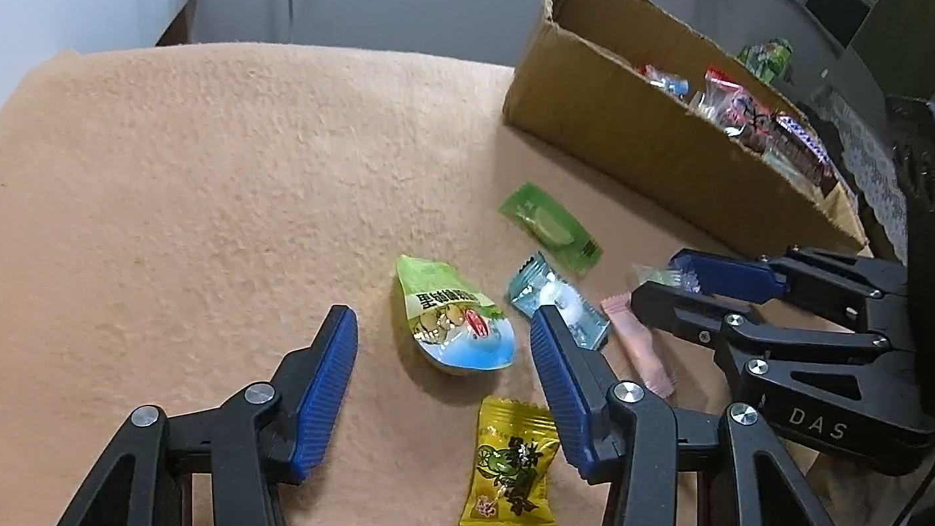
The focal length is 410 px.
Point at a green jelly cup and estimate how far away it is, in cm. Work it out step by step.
Location: (453, 322)
Opposite edges: (396, 276), (505, 368)
Apparent size = sqrt((505 - 396)^2 + (368 - 276)^2) = 143 px
Actual size: about 4.3 cm
Distance from the camera = focal length * actual size / apparent size = 410 * 4.3 / 143 = 12.3 cm
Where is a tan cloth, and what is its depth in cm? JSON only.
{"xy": [188, 200], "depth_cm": 13.0}
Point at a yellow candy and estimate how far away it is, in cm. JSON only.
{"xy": [509, 475], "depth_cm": 9.8}
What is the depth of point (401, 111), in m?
0.189
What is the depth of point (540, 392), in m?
0.125
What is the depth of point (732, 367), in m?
0.098
